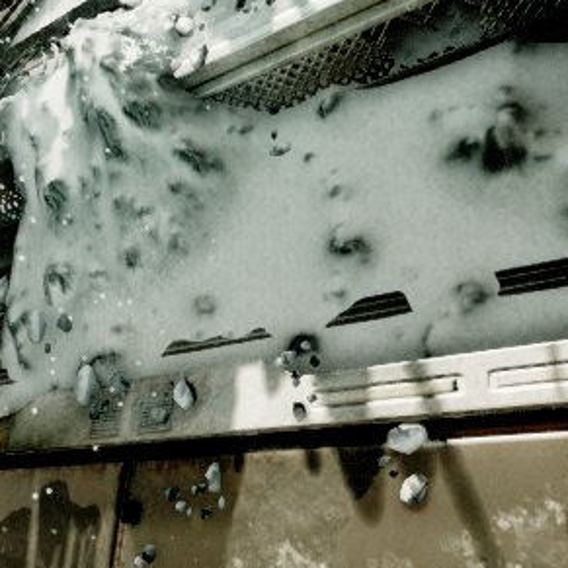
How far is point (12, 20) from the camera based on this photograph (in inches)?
192

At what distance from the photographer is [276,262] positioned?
122 inches

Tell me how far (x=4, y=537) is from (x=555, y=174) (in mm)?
3371

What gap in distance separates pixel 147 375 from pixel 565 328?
2061mm

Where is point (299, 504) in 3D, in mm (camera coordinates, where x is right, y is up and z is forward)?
(63, -904, 2599)

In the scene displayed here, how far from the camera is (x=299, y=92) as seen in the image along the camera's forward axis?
129 inches

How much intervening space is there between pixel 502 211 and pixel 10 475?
10.1 ft

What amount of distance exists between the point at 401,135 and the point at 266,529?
1.85 m

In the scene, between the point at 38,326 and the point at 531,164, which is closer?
the point at 531,164

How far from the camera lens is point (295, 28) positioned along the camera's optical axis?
10.2 ft

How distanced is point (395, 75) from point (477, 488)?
189cm

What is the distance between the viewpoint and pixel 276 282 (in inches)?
120

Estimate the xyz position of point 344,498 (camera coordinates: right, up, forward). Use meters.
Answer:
(0.24, -0.85, 2.50)

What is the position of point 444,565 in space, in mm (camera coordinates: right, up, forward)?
(558, -977, 2212)

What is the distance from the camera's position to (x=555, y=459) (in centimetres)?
214

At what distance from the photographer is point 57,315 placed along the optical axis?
3.82 m

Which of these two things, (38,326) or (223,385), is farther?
(38,326)

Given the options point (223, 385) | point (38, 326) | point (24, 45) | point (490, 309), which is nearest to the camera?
point (490, 309)

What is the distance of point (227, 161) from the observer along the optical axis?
3370 mm

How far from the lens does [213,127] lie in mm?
3414

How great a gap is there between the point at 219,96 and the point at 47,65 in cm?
174

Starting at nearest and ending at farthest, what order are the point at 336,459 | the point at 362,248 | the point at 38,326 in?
the point at 336,459 → the point at 362,248 → the point at 38,326

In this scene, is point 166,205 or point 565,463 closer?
point 565,463
